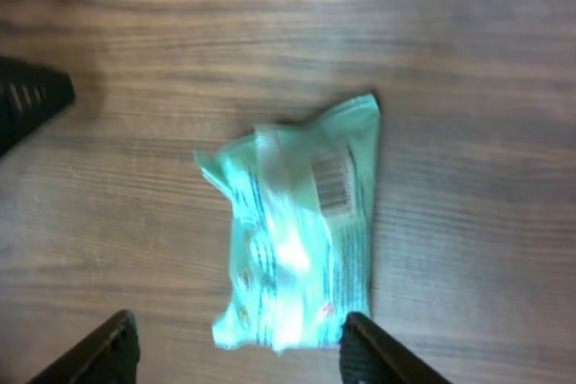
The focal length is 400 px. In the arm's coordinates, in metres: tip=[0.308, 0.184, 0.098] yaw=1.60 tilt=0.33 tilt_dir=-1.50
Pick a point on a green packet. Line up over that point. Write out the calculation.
Green packet: at (293, 173)
Going straight down, the gripper lands at: (299, 199)
Error right in the picture ~ -0.005 m
Error up in the picture ~ 0.009 m
Picture right, in the arm's axes = (cos(yaw), sin(yaw)) = (cos(1.60), sin(1.60)) = (-0.029, 1.000)
Picture up, in the arm's axes = (-sin(yaw), cos(yaw)) = (-1.000, -0.029)
Move = error right * picture right + error up * picture up = -0.005 * (-0.029, 1.000) + 0.009 * (-1.000, -0.029) = (-0.009, -0.005) m
Goal = tip + move = (0.308, 0.184) + (-0.009, -0.005) = (0.299, 0.179) m
Length of the move = sqrt((-0.009)**2 + (-0.005)**2) = 0.010 m
Lined up already (within 0.02 m)? 0.010 < 0.02, so yes
